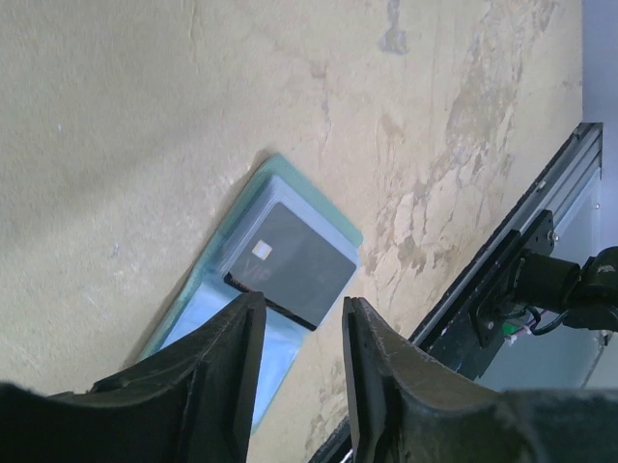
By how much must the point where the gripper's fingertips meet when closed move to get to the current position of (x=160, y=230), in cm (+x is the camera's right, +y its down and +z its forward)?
(-7.4, -2.6, 6.9)

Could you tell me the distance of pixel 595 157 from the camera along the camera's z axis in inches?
24.67

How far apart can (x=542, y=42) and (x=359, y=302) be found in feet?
1.52

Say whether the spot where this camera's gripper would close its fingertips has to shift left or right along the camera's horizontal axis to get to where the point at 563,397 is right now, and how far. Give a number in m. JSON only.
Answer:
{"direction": "right", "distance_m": 0.022}

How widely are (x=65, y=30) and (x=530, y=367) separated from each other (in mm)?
697

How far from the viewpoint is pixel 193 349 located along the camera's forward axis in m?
0.09

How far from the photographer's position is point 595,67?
0.57 meters

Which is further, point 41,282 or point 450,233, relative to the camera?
point 450,233

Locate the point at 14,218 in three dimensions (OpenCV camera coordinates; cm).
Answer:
(-12.3, -0.5, 17.6)

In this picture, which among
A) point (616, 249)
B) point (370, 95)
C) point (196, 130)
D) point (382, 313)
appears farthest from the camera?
point (616, 249)

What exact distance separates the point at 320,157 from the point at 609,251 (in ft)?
1.21

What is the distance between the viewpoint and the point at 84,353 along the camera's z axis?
0.20 metres

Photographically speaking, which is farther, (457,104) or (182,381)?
(457,104)

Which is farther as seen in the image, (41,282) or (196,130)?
(196,130)

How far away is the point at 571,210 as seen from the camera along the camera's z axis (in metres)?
0.60

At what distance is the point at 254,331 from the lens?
131 millimetres

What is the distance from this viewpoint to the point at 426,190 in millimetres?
363

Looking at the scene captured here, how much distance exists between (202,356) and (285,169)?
17.9cm

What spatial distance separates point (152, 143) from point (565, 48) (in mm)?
514

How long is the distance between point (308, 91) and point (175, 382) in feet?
0.72

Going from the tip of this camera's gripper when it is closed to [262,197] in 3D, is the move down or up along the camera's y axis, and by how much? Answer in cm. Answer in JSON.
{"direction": "up", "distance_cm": 4.5}

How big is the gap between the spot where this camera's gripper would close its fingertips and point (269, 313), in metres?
0.11

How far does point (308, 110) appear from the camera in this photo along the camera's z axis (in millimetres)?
262

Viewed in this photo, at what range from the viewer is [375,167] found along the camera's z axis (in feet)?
1.03

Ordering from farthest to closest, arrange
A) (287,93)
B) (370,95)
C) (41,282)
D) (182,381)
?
(370,95) → (287,93) → (41,282) → (182,381)

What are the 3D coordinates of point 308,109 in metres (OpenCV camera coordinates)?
(0.000, -0.077, 0.262)

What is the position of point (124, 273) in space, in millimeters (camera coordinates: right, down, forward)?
(-92, 21, 210)
